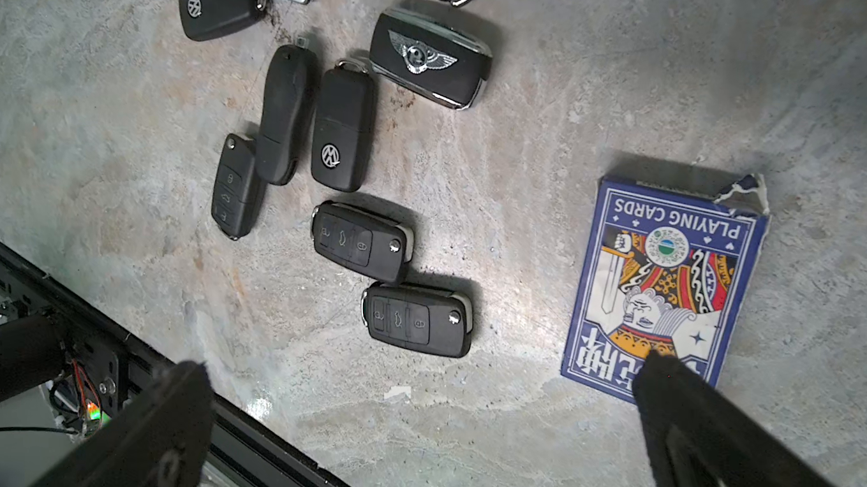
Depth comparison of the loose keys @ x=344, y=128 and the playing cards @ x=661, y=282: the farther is the loose keys.
